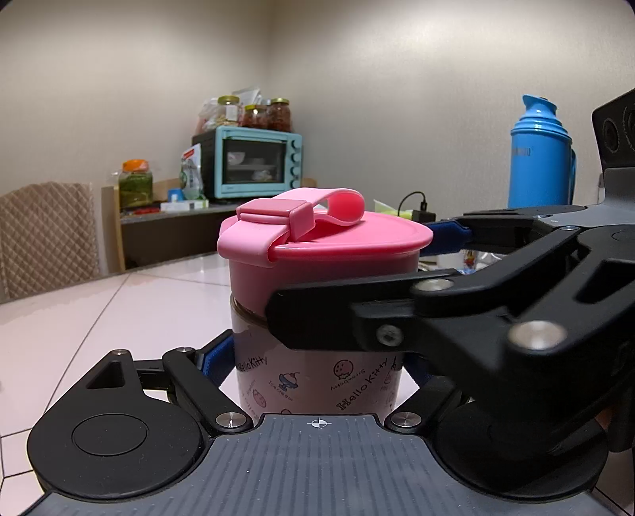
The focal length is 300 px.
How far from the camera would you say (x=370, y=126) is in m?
1.069

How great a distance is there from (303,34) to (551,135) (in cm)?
133.4

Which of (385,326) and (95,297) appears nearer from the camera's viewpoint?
(385,326)

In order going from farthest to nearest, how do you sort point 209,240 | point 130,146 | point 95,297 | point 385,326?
point 209,240, point 130,146, point 95,297, point 385,326

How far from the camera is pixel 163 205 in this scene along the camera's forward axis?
36.12 inches

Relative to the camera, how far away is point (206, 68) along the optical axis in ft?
3.699

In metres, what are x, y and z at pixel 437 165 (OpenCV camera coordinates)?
(0.407, -0.334, 0.933)

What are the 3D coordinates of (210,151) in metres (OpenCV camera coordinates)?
(-0.415, -0.427, 1.036)

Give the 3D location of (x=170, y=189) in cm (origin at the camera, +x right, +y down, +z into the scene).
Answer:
(-63.4, -31.3, 114.0)

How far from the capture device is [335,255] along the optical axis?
0.081m

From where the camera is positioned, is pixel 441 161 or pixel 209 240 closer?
pixel 441 161

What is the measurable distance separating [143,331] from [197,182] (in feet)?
2.937

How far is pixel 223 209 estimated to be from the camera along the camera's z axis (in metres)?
1.013

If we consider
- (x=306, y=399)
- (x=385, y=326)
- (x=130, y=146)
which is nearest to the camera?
(x=385, y=326)

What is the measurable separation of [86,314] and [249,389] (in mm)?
328

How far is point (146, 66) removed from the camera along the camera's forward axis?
36.01 inches

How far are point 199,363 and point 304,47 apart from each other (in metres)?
1.545

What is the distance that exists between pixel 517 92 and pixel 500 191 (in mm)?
344

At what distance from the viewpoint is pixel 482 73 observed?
733 millimetres

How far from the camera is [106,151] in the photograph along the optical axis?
2.981 feet

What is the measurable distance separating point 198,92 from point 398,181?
98.7cm

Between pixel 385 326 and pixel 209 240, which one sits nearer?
pixel 385 326

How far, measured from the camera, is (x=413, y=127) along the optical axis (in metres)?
0.957
